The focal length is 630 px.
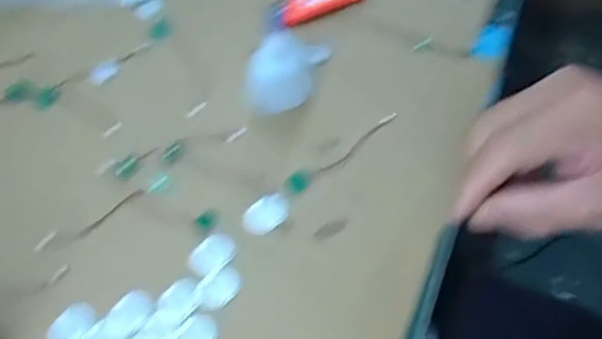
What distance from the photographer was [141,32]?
0.50 meters

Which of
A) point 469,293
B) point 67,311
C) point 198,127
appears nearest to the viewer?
point 67,311

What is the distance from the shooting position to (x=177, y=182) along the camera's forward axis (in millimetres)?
453

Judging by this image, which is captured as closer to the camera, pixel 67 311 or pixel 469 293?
pixel 67 311

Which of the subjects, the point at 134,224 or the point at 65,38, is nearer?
the point at 134,224

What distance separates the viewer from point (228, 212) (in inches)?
17.46

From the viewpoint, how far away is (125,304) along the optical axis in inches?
16.41

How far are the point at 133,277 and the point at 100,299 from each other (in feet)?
0.08

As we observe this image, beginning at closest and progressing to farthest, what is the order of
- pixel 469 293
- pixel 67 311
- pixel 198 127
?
pixel 67 311, pixel 198 127, pixel 469 293

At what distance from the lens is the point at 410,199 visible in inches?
17.05

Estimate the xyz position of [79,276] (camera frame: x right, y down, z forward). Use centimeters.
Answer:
(-15.0, 7.3, 42.5)

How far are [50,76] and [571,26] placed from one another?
1.30 m

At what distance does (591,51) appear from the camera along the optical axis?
1460 millimetres

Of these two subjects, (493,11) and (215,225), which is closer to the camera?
(215,225)

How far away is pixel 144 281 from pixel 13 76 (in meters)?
0.20

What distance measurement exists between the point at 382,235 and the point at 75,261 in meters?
0.21

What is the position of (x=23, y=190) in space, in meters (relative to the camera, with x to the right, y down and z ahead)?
(-0.201, 0.016, 0.456)

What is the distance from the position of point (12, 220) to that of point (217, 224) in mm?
146

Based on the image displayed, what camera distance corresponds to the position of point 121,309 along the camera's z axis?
416 mm

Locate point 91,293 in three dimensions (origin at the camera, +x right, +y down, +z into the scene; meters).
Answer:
(-0.140, 0.083, 0.420)

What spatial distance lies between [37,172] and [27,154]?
17mm

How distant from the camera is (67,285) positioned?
1.387ft

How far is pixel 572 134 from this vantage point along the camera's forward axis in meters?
0.30
